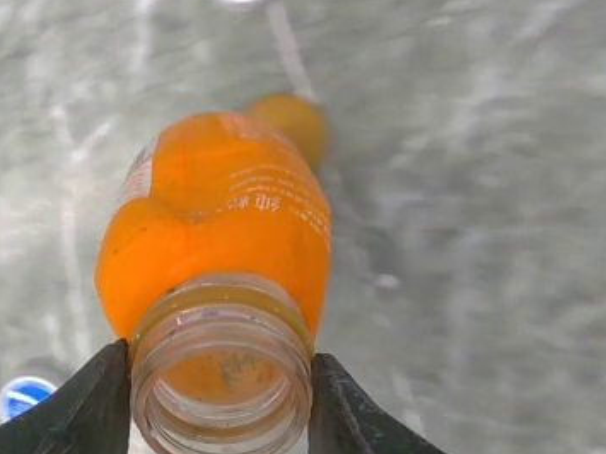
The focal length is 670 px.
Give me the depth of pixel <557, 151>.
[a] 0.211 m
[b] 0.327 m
b
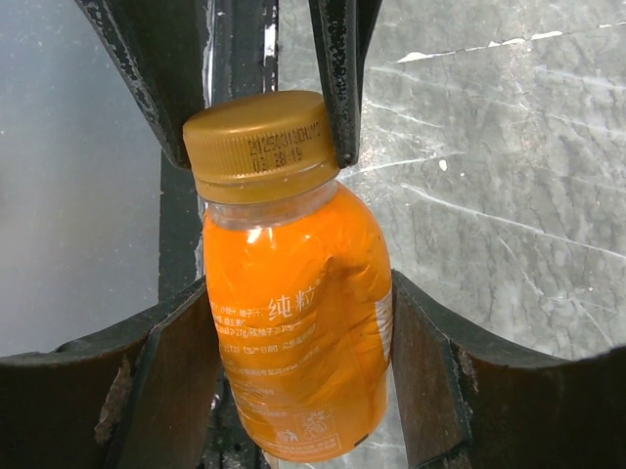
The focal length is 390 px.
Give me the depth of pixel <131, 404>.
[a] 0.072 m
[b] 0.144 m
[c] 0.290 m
a
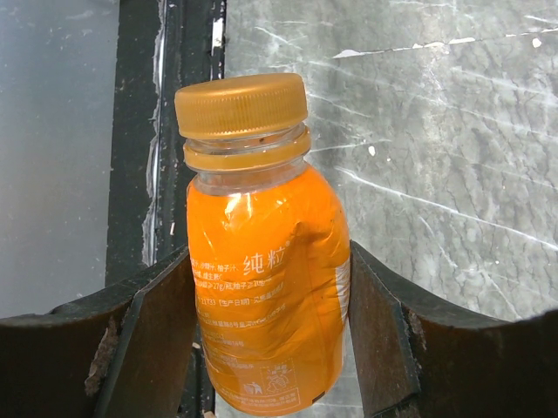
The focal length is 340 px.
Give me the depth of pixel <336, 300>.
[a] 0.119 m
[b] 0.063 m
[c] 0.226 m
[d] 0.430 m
a
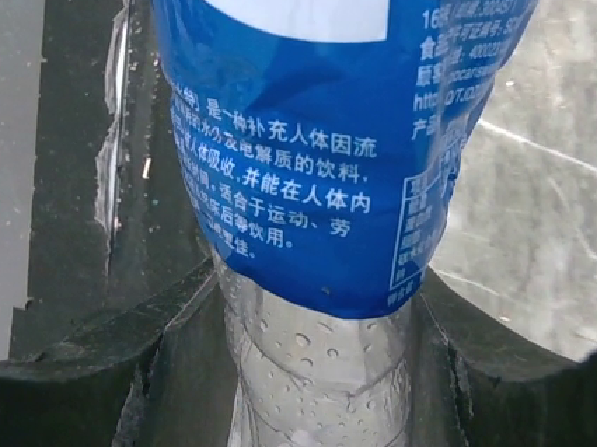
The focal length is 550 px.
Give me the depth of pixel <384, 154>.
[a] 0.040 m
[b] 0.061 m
b
